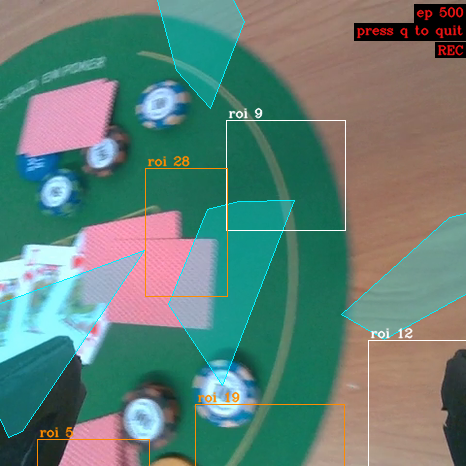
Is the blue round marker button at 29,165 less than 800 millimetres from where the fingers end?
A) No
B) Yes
B)
